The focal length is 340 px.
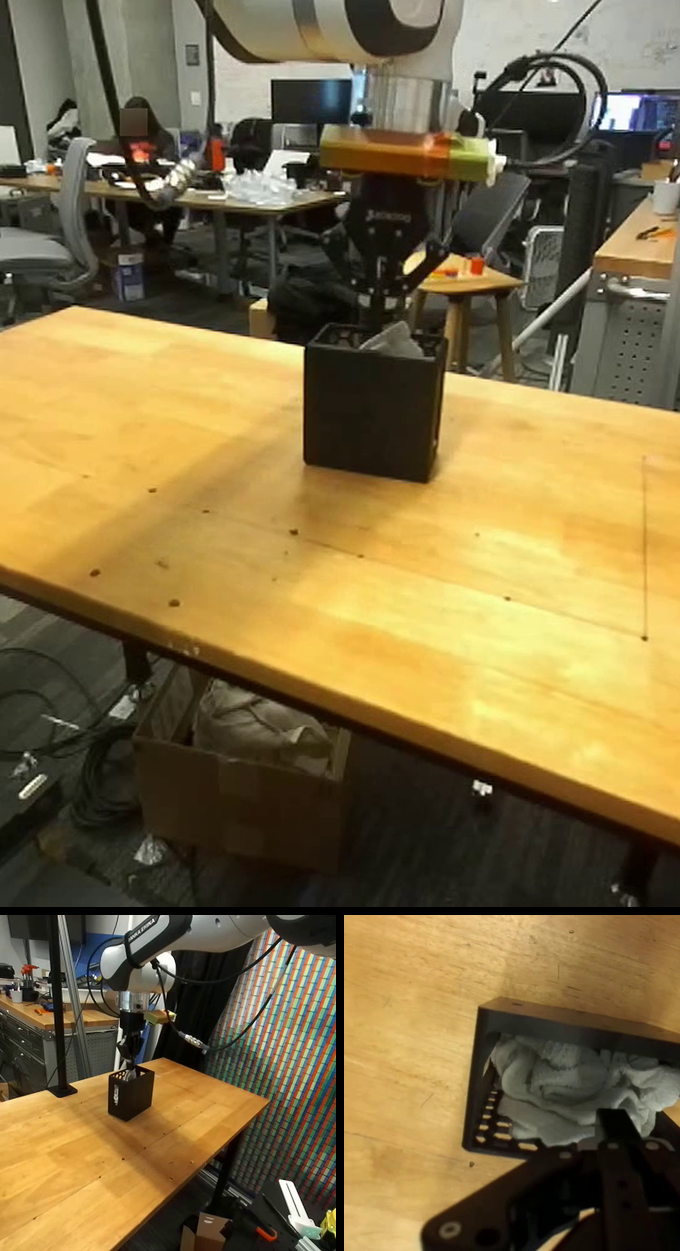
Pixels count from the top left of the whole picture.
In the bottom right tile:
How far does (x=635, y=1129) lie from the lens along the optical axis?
139 millimetres

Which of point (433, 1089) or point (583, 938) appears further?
point (433, 1089)

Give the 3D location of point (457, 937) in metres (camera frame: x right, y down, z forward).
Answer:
(-0.043, -0.117, 0.283)

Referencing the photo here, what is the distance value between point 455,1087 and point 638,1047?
18.9 cm

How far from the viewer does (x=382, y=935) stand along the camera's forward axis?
11.27 inches

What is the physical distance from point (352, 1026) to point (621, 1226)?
0.963ft

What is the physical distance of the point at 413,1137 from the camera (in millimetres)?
336

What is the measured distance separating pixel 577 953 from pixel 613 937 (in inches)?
1.26

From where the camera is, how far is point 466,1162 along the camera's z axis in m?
0.342

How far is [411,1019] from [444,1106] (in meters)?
0.082

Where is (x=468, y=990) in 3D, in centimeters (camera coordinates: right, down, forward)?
(-3.6, -7.8, 29.4)

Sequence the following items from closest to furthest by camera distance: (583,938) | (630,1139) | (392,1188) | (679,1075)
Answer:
(630,1139)
(679,1075)
(583,938)
(392,1188)

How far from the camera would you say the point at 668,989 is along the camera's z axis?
0.933 feet

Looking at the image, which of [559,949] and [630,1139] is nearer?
[630,1139]

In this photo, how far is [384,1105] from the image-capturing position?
1.077ft

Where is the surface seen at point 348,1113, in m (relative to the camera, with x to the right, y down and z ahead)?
(-0.148, 0.028, 0.332)

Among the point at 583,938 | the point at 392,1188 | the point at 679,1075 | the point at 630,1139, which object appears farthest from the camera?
the point at 392,1188

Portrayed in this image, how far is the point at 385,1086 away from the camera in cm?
32.3

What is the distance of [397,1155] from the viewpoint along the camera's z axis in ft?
1.124

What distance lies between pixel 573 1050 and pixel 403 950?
0.174 meters

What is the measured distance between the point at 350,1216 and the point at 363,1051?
0.172m

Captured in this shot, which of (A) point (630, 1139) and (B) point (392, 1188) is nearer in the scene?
(A) point (630, 1139)

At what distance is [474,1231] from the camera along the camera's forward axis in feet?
0.283
